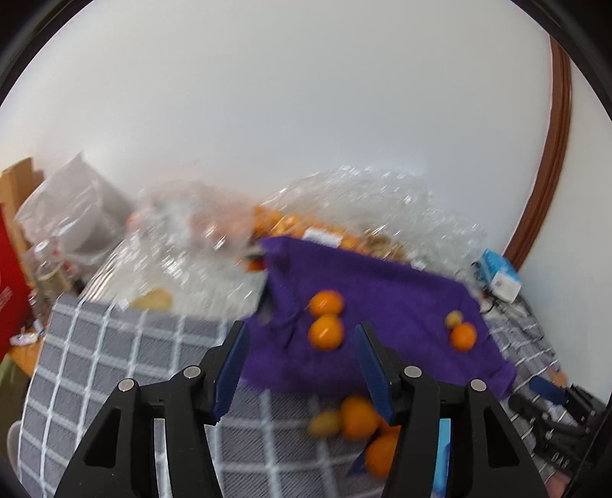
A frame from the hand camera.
Between the smooth orange at (326, 334) and the small tan-green round fruit at (324, 424), which one is actually smaller?
Answer:
The small tan-green round fruit.
As seen in the frame, should the purple towel at (406, 305) be carried up or down to reach the small tan-green round fruit at (324, 424)?
Answer:
Down.
Horizontal centring check: should the purple towel at (406, 305) move left or right, with the camera held still?
Answer:
Left.
The small tan-green round fruit at (324, 424) is where the purple towel at (406, 305) needs to go. Does it have to move closer to the camera or farther from the camera?
Answer:
Closer.
Depth from the camera, the smooth orange at (326, 334) as reference: is the purple towel at (406, 305) closer or farther?
Answer:
Farther.
